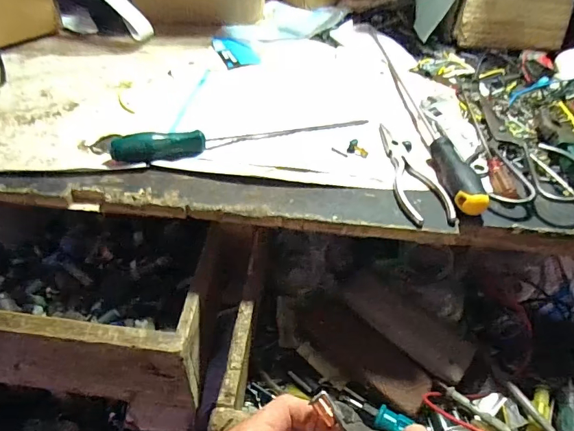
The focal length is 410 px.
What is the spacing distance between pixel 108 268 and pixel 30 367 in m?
0.124

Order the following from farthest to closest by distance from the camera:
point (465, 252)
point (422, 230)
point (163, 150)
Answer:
point (465, 252)
point (163, 150)
point (422, 230)

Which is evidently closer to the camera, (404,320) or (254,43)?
(404,320)

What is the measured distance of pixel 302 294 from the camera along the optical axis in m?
0.484

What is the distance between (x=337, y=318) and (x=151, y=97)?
0.359 metres

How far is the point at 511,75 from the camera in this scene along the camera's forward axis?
56.4 centimetres

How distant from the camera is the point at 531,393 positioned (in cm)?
44.4

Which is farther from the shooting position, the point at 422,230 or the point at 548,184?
the point at 548,184

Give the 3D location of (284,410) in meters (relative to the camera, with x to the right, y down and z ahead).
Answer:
(-0.002, 0.126, 0.263)

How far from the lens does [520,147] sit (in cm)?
44.7

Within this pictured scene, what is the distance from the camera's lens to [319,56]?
58.7cm

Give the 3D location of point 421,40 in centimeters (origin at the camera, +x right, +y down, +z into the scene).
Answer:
(20.2, -26.5, 63.2)

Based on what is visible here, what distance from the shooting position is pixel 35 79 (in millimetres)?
526

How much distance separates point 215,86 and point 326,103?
148mm

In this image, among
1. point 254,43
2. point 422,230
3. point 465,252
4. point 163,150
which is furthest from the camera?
point 254,43

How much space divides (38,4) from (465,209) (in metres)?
0.641

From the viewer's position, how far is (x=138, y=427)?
82.5 cm

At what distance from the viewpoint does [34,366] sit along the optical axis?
397 millimetres

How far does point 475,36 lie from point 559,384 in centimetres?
45.0

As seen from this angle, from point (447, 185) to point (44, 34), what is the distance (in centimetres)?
62.1

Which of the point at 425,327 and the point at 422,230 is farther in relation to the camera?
the point at 425,327

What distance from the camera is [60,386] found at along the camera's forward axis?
424mm

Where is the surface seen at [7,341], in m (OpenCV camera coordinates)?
(-0.268, 0.121, 0.369)
